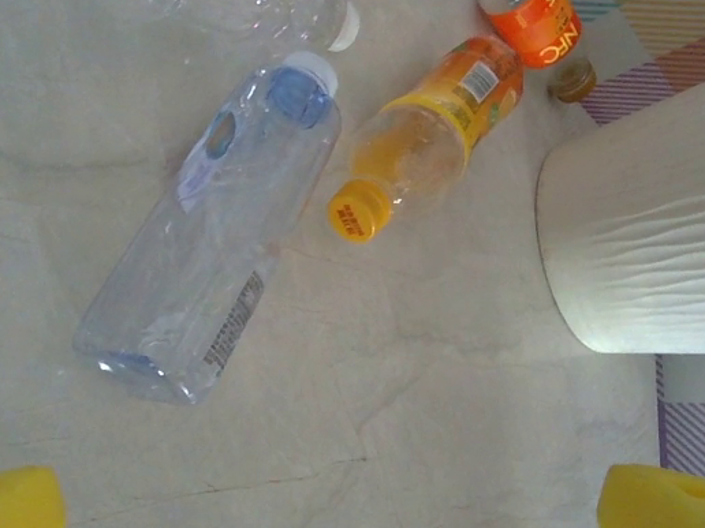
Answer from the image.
Does the blue-capped bottle located at (167,317) lie closer than 70 mm to the tips of the claw?
[a] No
[b] Yes
a
